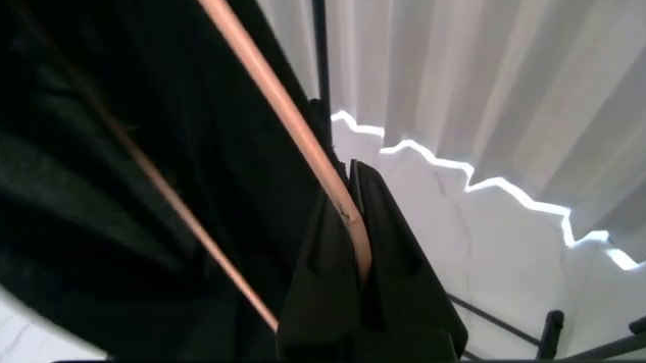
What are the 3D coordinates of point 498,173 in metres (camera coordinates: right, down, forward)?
(0.675, -0.030, 1.272)

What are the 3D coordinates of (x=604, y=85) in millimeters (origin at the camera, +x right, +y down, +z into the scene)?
(724, -248, 845)

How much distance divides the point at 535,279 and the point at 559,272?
91 millimetres

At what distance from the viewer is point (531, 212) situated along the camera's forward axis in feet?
4.17

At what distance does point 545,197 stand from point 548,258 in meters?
0.22

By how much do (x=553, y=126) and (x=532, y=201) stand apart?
35.5 cm

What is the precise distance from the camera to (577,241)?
1188 millimetres

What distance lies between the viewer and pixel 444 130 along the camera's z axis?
127.0 cm

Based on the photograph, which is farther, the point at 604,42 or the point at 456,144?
the point at 456,144

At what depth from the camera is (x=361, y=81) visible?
133.2cm

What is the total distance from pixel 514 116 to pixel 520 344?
723 millimetres

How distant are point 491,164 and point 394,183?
14.87 inches

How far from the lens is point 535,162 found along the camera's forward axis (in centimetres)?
114.4

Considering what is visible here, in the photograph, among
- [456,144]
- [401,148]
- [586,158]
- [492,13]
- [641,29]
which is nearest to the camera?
[641,29]

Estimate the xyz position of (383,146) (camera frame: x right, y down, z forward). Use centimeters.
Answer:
(26.9, -15.9, 149.1)

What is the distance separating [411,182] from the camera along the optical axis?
1.41 metres

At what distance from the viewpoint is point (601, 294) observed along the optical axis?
109.0 centimetres

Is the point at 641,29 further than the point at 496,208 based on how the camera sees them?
No

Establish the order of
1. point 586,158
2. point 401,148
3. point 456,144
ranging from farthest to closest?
1. point 401,148
2. point 456,144
3. point 586,158

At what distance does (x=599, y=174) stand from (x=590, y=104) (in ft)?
0.87

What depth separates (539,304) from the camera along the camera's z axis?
43.13 inches

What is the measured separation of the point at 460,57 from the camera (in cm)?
102.5

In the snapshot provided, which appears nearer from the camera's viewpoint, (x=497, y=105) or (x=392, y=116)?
(x=497, y=105)
